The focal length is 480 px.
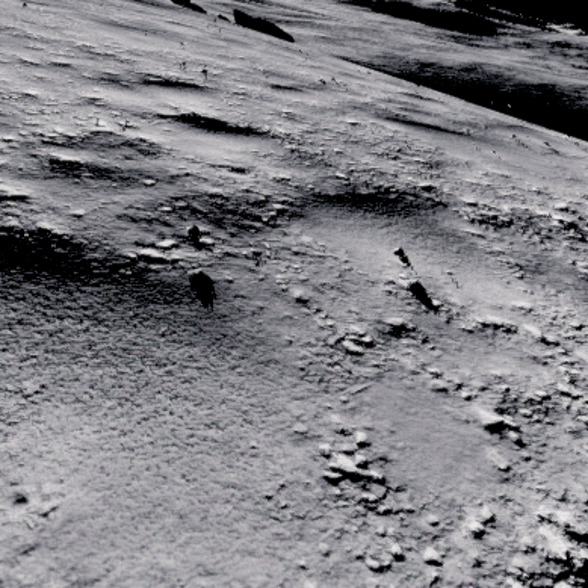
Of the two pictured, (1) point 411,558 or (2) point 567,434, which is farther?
(2) point 567,434

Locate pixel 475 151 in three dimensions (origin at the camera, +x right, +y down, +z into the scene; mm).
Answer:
(1417, -1150, 4029)

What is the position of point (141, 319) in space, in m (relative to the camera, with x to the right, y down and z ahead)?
(-0.39, 0.06, 1.19)

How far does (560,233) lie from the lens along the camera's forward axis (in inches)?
106

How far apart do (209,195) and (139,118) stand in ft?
3.44

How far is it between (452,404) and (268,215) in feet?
3.32

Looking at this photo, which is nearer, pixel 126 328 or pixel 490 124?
pixel 126 328

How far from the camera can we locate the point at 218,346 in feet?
3.93

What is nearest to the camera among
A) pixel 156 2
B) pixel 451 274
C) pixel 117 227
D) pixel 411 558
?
pixel 411 558

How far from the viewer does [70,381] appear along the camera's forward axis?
0.97 m

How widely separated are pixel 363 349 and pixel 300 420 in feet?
1.16

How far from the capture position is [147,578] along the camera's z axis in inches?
28.7

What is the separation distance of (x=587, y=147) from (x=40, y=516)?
6341 mm

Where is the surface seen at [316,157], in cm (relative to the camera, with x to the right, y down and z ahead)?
(12, -80, 281)

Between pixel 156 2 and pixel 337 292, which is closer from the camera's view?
pixel 337 292

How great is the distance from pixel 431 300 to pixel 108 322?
1066 mm

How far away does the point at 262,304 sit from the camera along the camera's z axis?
140cm

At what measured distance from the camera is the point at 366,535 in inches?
35.6

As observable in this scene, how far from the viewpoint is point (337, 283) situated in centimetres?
163

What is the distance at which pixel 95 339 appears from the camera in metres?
1.09

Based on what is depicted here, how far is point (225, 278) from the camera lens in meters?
1.46

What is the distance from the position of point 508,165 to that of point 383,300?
110 inches

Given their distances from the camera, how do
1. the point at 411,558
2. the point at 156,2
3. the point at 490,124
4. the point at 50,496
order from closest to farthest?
1. the point at 50,496
2. the point at 411,558
3. the point at 490,124
4. the point at 156,2
